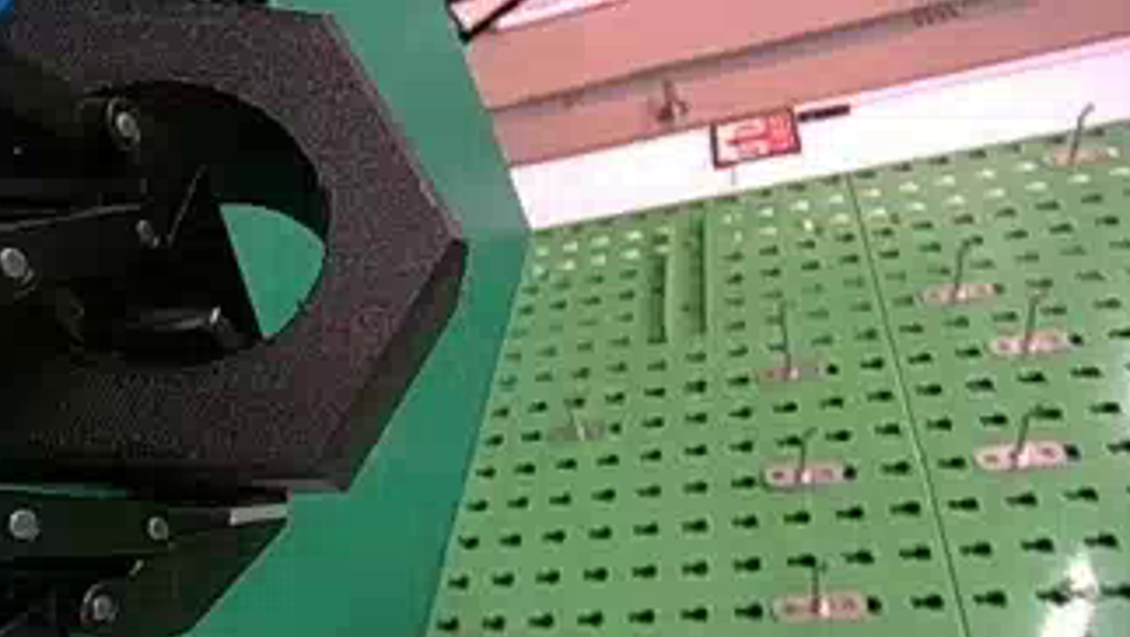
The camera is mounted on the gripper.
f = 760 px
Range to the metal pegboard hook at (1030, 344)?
The metal pegboard hook at (1030, 344) sits about 31.5 inches away.
